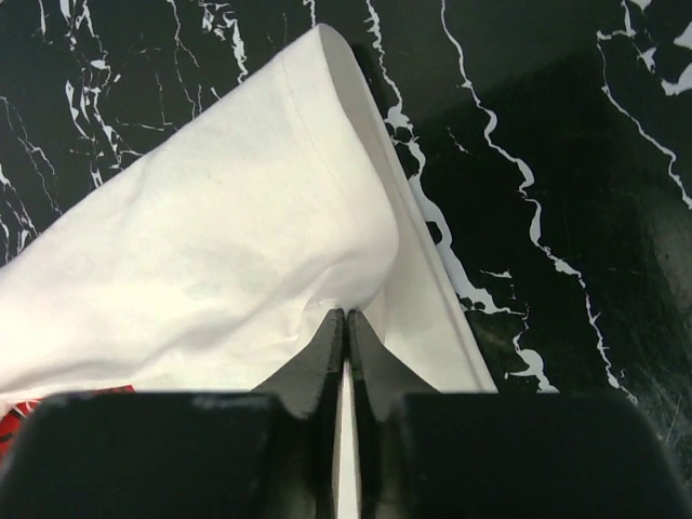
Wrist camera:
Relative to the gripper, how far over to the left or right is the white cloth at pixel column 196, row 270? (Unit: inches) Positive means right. -3.0
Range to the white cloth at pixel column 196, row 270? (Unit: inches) 8.4
